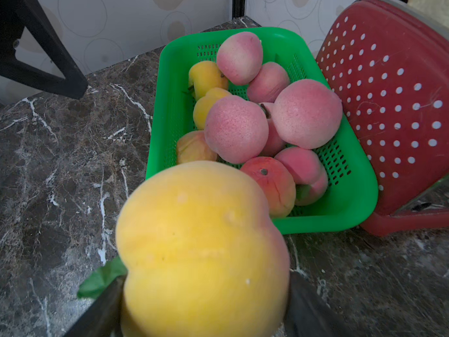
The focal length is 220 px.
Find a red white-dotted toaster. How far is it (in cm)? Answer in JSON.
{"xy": [401, 102], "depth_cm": 22.2}
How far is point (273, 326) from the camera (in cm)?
7.7
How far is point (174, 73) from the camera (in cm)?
41.7
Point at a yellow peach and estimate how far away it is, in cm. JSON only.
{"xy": [200, 253], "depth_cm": 7.4}
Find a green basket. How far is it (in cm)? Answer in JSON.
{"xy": [364, 186], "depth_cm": 24.2}
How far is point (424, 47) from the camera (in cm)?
20.6
